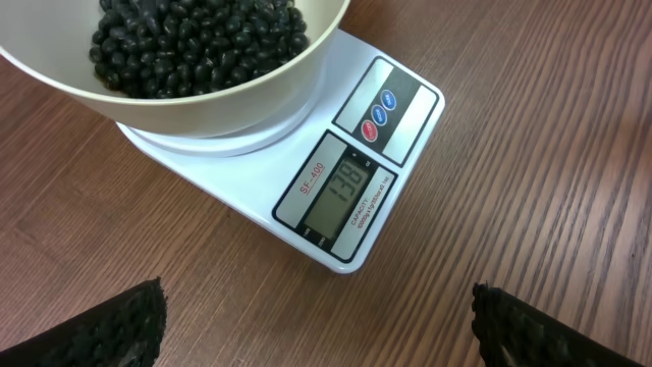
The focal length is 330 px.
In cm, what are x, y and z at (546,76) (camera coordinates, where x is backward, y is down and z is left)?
(-27.9, -9.2, -18.7)

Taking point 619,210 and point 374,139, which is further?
point 619,210

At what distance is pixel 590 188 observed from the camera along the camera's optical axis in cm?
24.9

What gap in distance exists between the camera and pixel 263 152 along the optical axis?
20.8 cm

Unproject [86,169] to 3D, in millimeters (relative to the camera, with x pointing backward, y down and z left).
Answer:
(-218, -10, 161)

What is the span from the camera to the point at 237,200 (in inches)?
7.85

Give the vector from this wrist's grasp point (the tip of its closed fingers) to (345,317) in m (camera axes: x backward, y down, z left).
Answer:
(-0.109, 0.048, -0.012)

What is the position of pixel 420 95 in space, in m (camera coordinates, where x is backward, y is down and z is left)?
(-0.238, -0.064, -0.067)

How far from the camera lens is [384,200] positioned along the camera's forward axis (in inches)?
8.37

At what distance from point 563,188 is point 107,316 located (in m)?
0.287

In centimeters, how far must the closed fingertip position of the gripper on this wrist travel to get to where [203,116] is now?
9.1

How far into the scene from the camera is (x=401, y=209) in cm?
22.9

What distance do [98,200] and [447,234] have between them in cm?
23.3

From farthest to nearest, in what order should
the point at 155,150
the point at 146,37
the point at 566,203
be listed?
the point at 566,203 > the point at 155,150 > the point at 146,37

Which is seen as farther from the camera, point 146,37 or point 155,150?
point 155,150

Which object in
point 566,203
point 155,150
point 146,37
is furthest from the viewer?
point 566,203

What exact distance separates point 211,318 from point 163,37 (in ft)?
0.542

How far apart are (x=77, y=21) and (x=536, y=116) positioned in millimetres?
324

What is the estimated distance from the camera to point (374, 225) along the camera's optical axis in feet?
0.684

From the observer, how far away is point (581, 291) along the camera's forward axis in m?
0.223

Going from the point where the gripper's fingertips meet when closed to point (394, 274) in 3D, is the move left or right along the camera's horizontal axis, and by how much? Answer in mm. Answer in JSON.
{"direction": "right", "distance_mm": 45}

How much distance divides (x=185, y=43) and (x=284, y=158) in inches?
3.39

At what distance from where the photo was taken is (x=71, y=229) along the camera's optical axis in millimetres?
205

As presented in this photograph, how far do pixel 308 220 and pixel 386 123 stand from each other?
0.284 ft

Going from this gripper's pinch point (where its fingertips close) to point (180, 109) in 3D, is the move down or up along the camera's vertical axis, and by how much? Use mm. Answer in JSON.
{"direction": "up", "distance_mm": 63}

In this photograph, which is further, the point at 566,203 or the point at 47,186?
the point at 566,203

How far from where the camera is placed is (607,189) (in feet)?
0.820
